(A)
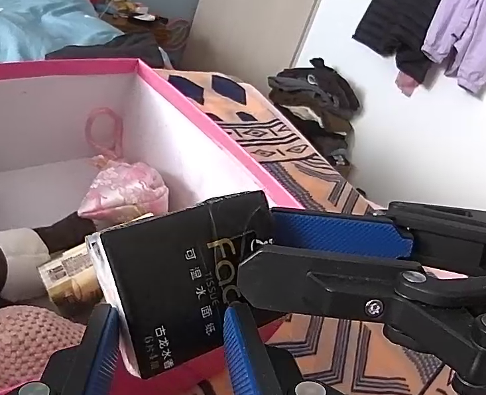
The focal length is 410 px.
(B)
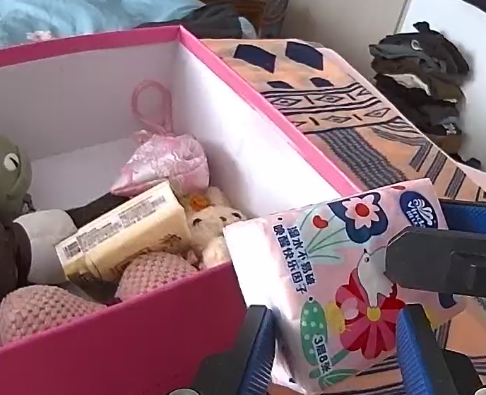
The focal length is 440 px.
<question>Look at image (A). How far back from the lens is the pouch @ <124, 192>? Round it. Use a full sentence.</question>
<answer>From the look of it, the pouch @ <124, 192> is 28 cm from the camera.</answer>
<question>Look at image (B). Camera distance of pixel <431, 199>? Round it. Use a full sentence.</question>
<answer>Pixel <431, 199> appears at a camera distance of 14 cm.</answer>
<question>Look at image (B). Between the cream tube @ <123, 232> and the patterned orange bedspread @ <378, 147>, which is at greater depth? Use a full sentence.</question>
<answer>Out of the cream tube @ <123, 232> and the patterned orange bedspread @ <378, 147>, the one further from the camera is the patterned orange bedspread.</answer>
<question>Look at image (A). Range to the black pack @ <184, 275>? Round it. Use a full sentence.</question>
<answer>The estimated depth of the black pack @ <184, 275> from the camera is 12 cm.</answer>
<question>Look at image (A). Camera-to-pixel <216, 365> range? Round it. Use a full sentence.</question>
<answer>From the lens, pixel <216, 365> is about 24 cm away.</answer>
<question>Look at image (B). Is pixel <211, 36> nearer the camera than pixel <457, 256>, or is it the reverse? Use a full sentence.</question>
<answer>When pixel <211, 36> and pixel <457, 256> are compared by distance to the camera, the closer is pixel <457, 256>.</answer>
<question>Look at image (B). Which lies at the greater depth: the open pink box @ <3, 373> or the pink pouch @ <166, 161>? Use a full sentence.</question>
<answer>Depth comparison of the open pink box @ <3, 373> and the pink pouch @ <166, 161>: the farther is the pink pouch.</answer>
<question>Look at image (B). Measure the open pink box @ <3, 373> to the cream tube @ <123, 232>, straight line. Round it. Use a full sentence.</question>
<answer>As the crow flies, the open pink box @ <3, 373> to the cream tube @ <123, 232> is 11 cm.</answer>
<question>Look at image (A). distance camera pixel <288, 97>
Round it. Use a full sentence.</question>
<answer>Pixel <288, 97> appears at a camera distance of 165 cm.</answer>
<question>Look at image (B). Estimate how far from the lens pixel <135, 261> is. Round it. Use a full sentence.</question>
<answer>From where the picture was taken, pixel <135, 261> is about 23 cm away.</answer>
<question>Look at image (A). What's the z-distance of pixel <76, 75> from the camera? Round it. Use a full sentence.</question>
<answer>The distance between the camera and pixel <76, 75> comes out to 30 cm.</answer>
